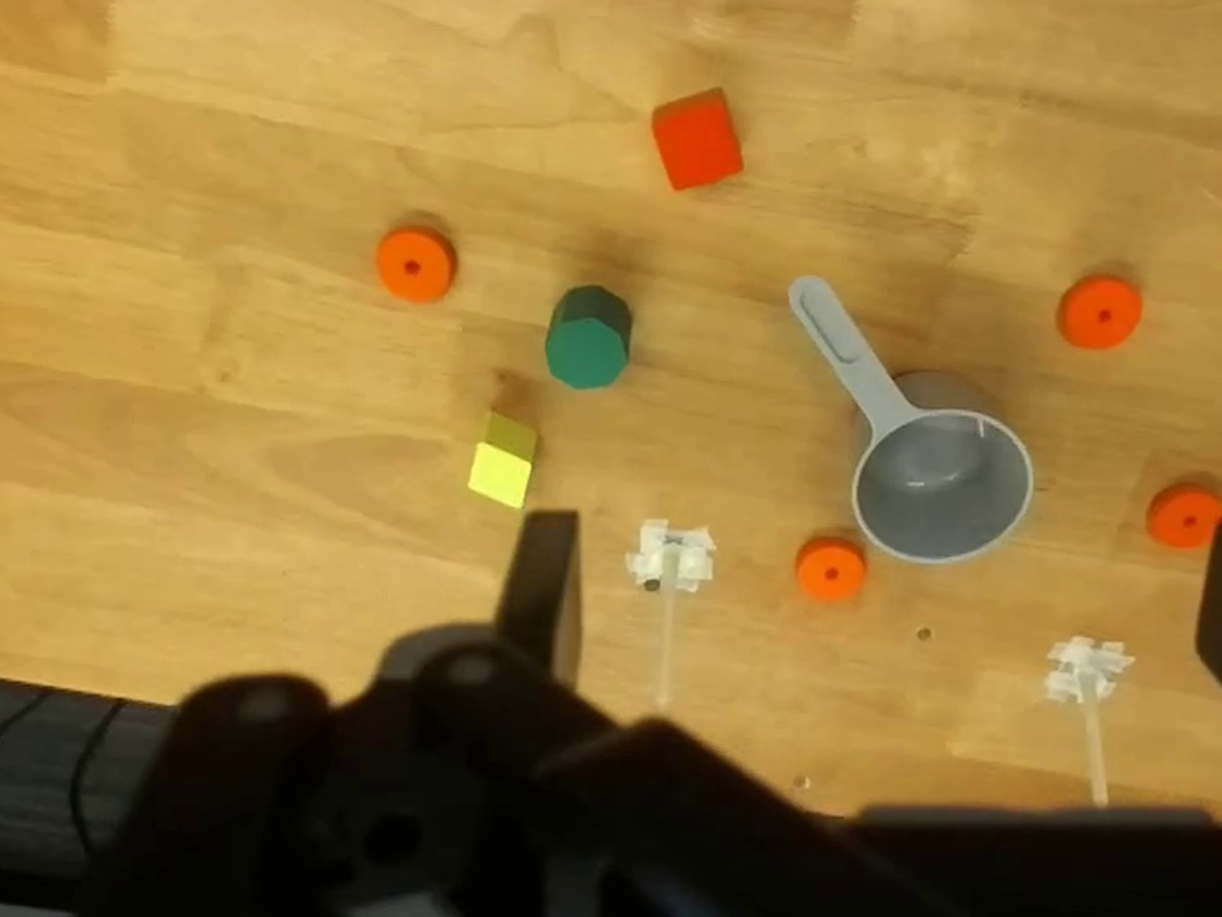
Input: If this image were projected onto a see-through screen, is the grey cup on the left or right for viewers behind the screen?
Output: left
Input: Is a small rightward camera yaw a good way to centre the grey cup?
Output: yes
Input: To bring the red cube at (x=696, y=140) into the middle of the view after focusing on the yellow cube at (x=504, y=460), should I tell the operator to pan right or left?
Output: right
